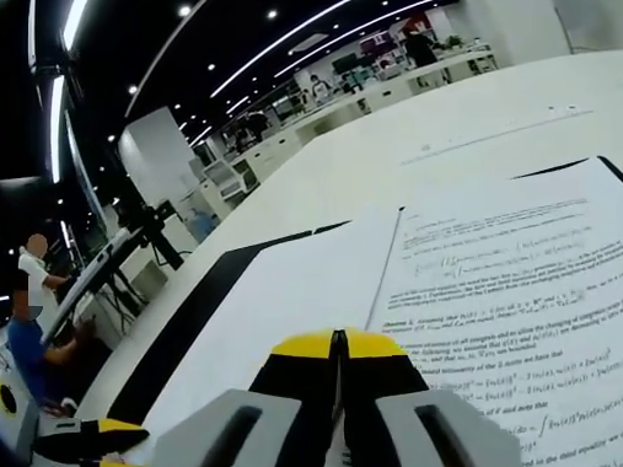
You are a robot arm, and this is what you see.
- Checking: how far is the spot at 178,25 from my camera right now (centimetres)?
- The spot at 178,25 has a depth from the camera of 198.3 centimetres.
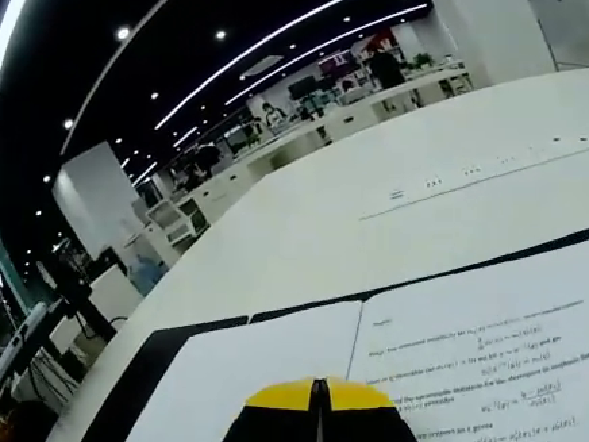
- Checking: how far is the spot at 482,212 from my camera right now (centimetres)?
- The spot at 482,212 has a depth from the camera of 18.4 centimetres.
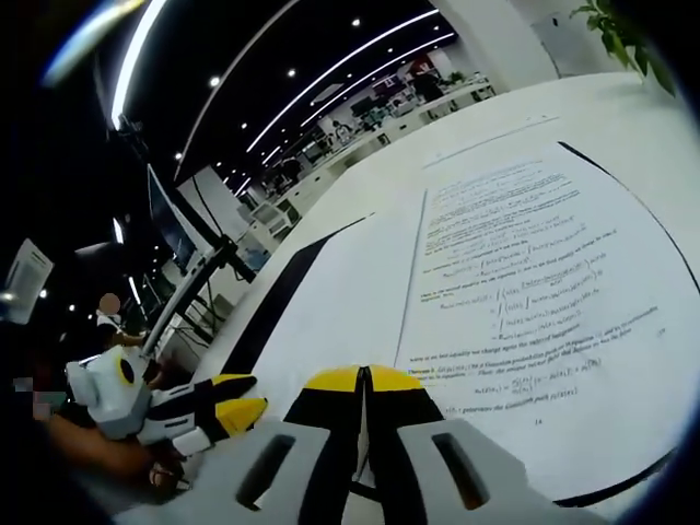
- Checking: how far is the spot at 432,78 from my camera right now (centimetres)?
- The spot at 432,78 has a depth from the camera of 291.4 centimetres.
